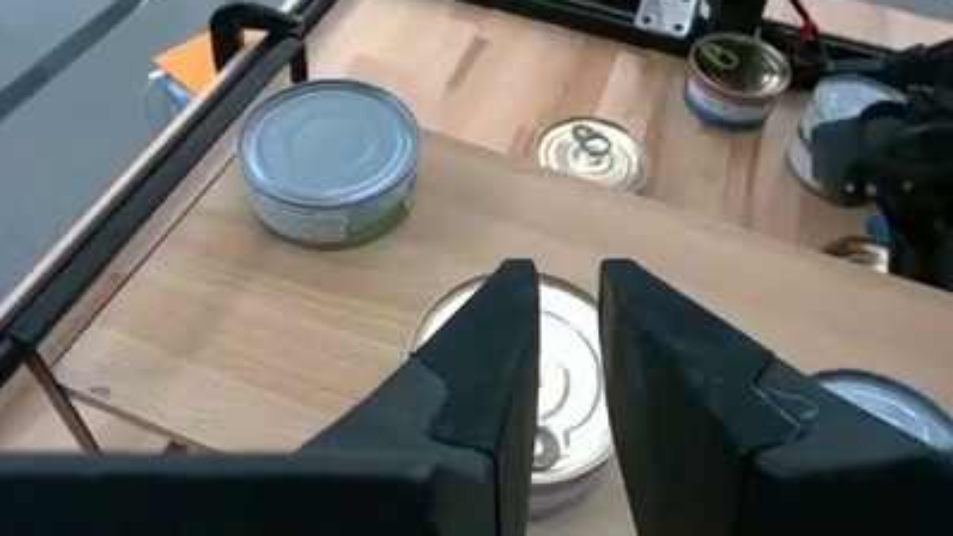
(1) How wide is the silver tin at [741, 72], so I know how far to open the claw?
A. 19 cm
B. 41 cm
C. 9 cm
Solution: C. 9 cm
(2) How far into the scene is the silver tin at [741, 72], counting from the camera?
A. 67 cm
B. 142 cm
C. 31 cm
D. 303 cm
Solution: A. 67 cm
